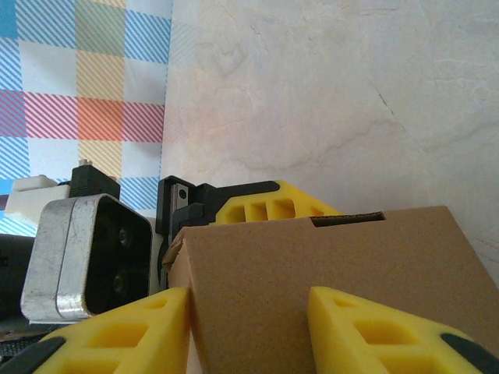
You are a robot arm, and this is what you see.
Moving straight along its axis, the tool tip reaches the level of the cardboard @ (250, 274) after 0.3 in.
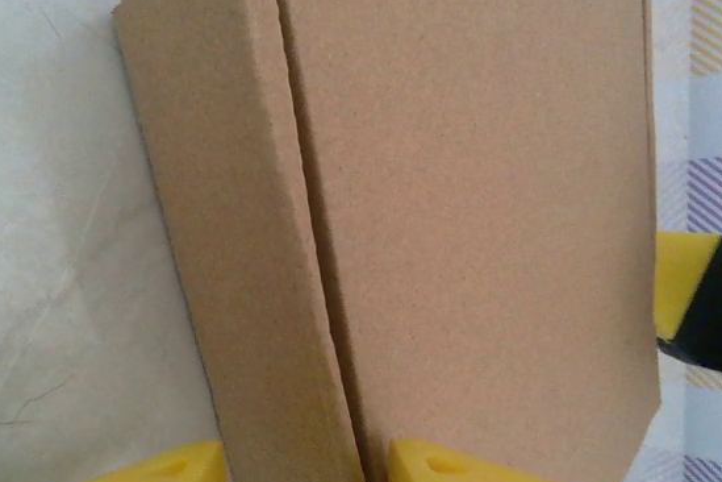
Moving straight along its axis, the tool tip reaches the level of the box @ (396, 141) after 0.9 in.
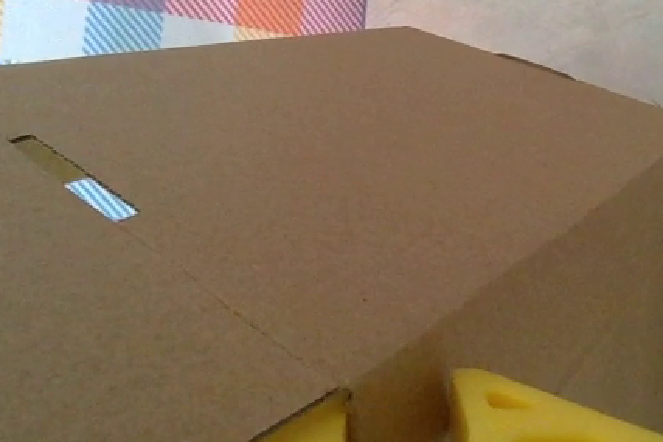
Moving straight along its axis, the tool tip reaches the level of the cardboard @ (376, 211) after 1.3 in.
